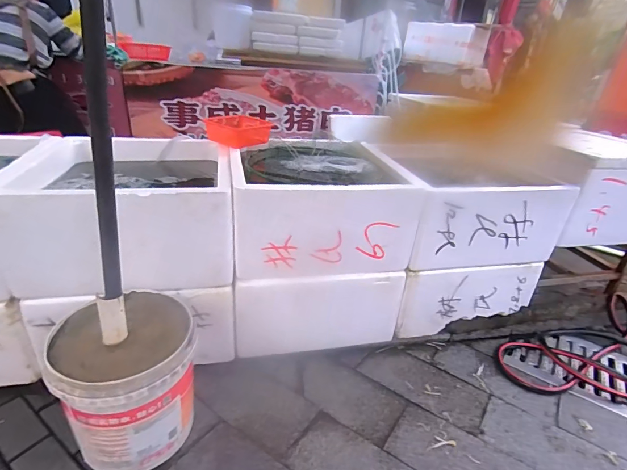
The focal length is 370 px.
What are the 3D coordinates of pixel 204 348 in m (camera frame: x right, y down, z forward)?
(-0.341, 0.356, 1.148)

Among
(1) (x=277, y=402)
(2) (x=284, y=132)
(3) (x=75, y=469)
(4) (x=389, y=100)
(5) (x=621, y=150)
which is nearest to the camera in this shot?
(3) (x=75, y=469)

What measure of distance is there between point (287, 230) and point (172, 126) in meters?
1.597

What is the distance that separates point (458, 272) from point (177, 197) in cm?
91.7

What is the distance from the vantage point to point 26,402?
1.076 meters

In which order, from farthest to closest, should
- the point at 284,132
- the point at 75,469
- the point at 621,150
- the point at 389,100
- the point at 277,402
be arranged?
1. the point at 389,100
2. the point at 284,132
3. the point at 621,150
4. the point at 277,402
5. the point at 75,469

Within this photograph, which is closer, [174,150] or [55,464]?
[55,464]

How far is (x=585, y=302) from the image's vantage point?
4.754 feet

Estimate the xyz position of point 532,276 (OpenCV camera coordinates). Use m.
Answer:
(0.777, 0.146, 1.298)

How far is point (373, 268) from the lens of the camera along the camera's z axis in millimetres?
1144

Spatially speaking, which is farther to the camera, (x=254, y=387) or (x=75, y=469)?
(x=254, y=387)

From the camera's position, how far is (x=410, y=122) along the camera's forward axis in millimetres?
2692

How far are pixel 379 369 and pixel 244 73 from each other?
1.881 metres

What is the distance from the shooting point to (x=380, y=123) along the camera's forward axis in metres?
2.686

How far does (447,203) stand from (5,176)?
1.251 m

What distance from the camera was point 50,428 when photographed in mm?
1003

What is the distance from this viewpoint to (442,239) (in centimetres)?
115.3

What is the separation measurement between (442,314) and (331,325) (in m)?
0.407

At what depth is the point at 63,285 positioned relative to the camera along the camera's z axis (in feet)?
3.231

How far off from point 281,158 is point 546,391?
1.153 metres

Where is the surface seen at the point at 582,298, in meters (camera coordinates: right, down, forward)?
(1.095, 0.260, 1.489)

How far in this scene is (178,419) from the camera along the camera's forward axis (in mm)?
915

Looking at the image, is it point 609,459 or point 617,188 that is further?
point 617,188
